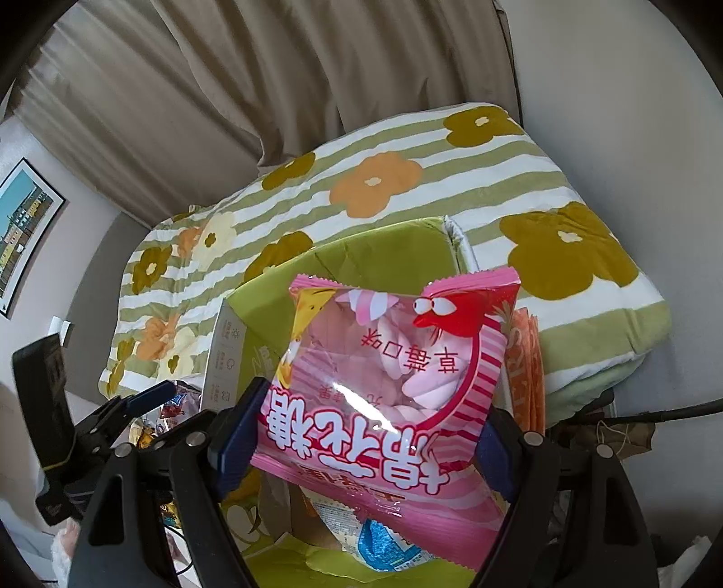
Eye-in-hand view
* **closer one (point (516, 152), the pink marshmallow bag near (388, 371)):** pink marshmallow bag near (388, 371)
* **farther from camera (point (199, 390) vs point (507, 388)):** point (199, 390)
* **point (260, 191) depth estimate (millimetres):** 1035
* **point (459, 152) camera distance (millimetres):** 688
* **point (490, 255) depth value (millimetres):** 480
* **depth at point (166, 340) (millimetres):** 880
* **Distance (point (490, 255), the pink marshmallow bag near (388, 371)) (millimetres):** 475
